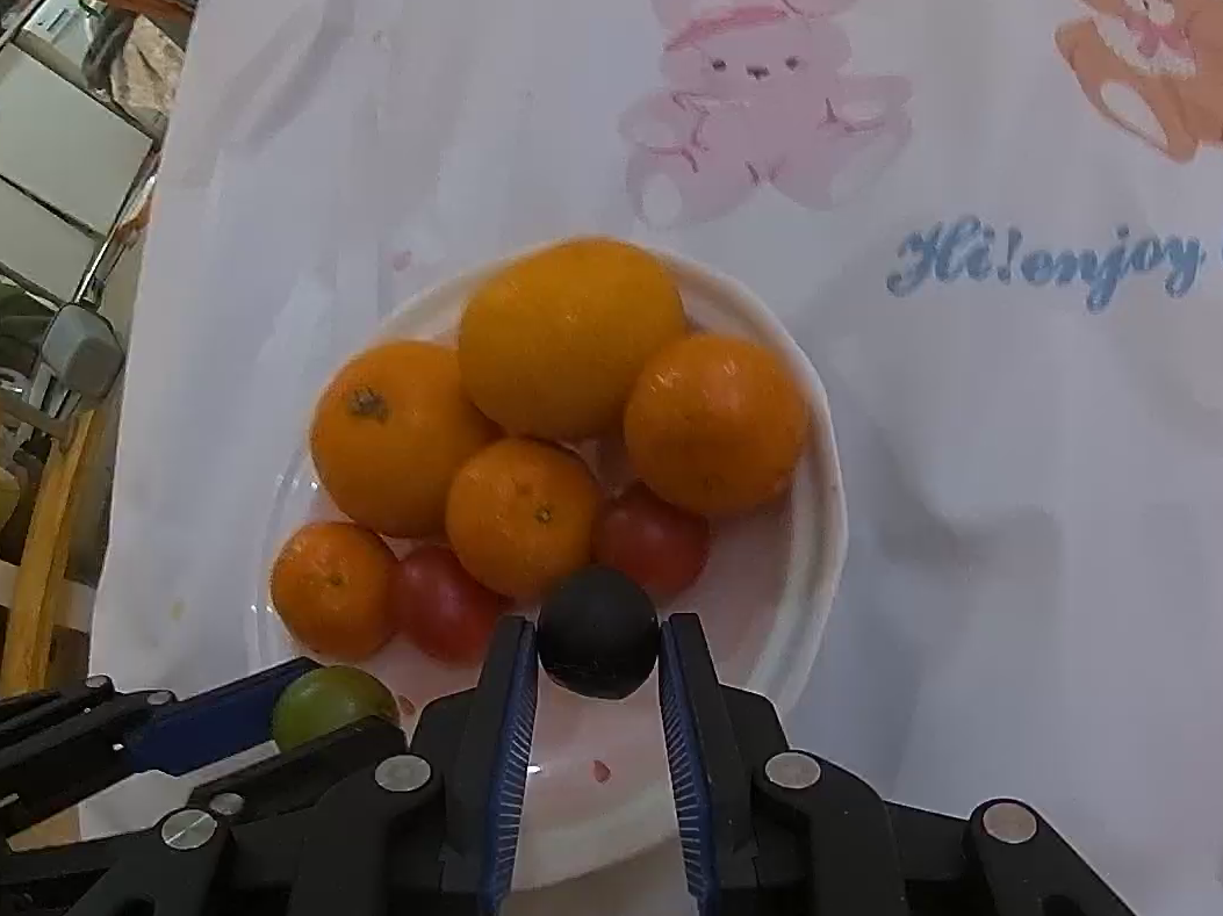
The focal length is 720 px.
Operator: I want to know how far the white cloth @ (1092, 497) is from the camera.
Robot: 14.1 cm
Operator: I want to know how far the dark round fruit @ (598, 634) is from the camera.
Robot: 12.3 cm
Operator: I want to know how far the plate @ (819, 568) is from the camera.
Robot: 15.6 cm
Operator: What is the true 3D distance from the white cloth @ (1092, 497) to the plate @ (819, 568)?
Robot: 7.1 cm
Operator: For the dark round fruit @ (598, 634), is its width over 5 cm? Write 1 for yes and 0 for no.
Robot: 0
